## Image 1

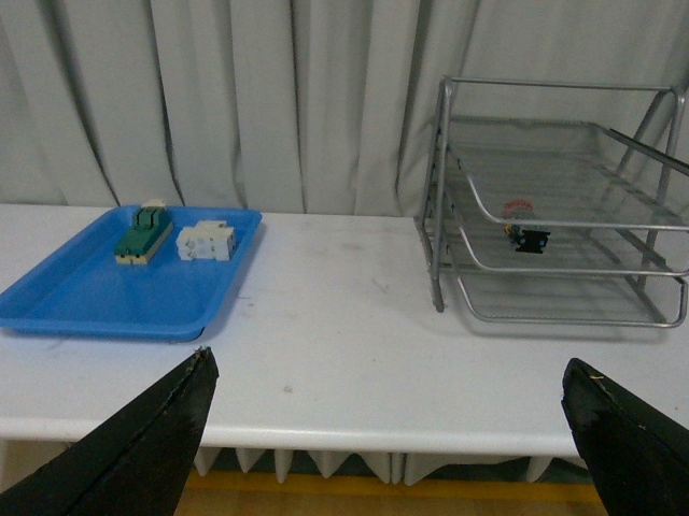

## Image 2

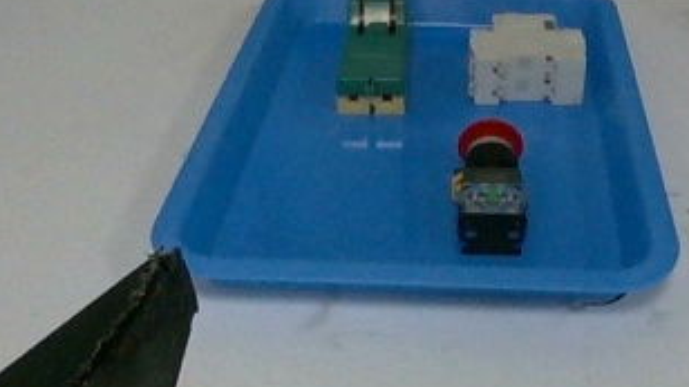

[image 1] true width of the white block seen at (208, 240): 0.082m
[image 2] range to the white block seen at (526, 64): 0.591m
